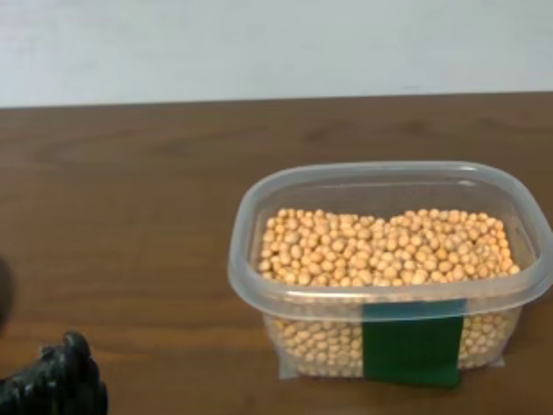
distance camera the point at column 428, row 296
[A] 25 cm
[B] 15 cm
A
distance camera the point at column 158, row 240
[A] 43 cm
[B] 23 cm
[C] 12 cm
A
distance camera the point at column 13, row 385
[A] 15 cm
[B] 9 cm
[C] 6 cm
B
distance camera the point at column 131, row 294
[A] 57 cm
[B] 38 cm
B
distance camera the point at column 160, row 376
[A] 32 cm
[B] 57 cm
A
distance camera the point at column 457, row 380
[A] 28 cm
[B] 15 cm
[C] 54 cm
[D] 101 cm
A
Guess how far the point at column 530, row 65 is from the lens.
[A] 121 cm
[B] 259 cm
[C] 57 cm
C
